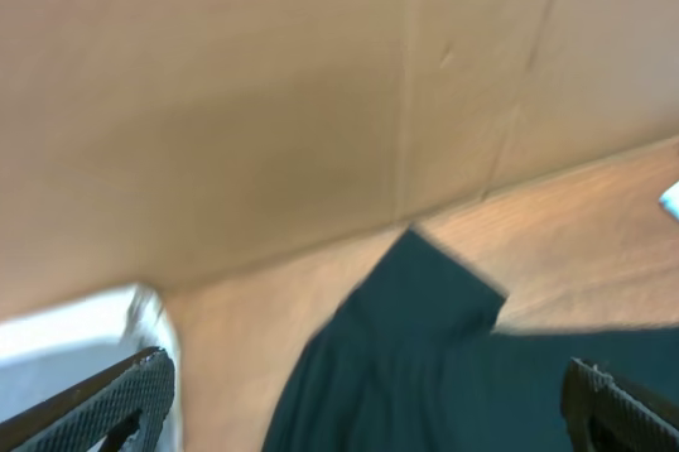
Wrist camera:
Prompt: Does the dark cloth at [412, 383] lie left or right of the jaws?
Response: right

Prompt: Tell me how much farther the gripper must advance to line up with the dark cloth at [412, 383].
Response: ~0.254m

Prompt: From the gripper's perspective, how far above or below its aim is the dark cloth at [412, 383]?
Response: down: 0.278m

